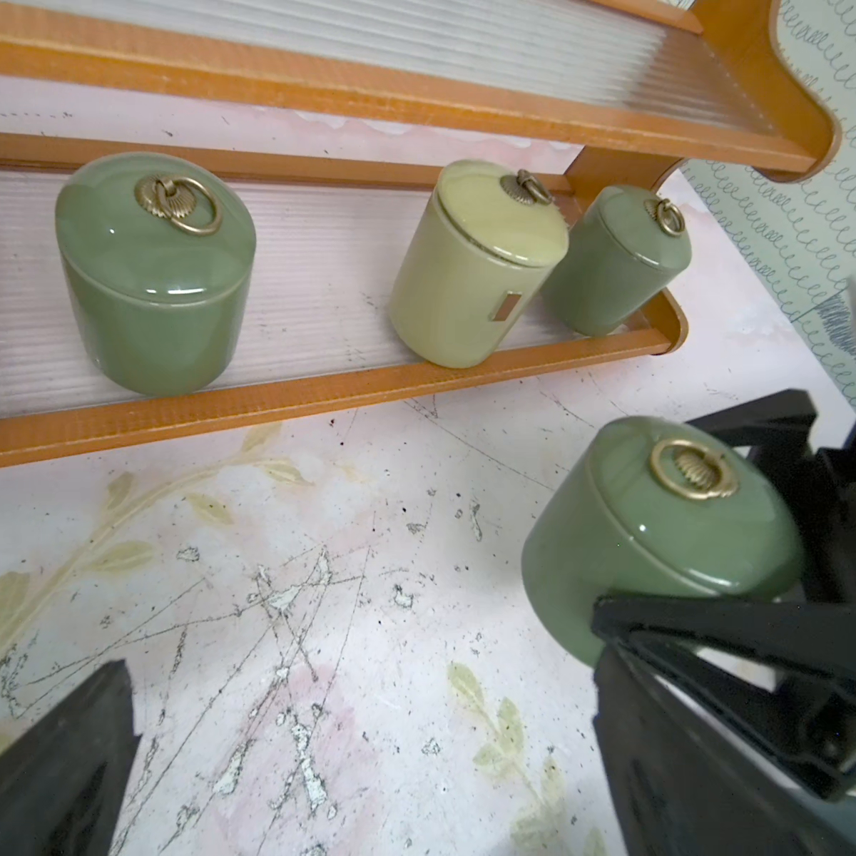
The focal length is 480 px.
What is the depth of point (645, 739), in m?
0.080
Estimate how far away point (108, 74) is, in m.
0.129
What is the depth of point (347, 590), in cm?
24.9
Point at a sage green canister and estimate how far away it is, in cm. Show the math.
Location: (151, 221)
Endpoints: (70, 292), (255, 250)
Apparent size = √((255 − 70)² + (292 − 250)²) = 190 px
Physical size ≈ 7.2 cm
Distance from the camera = focal length × physical size / apparent size = 480 × 7.2 / 190 = 18.2 cm
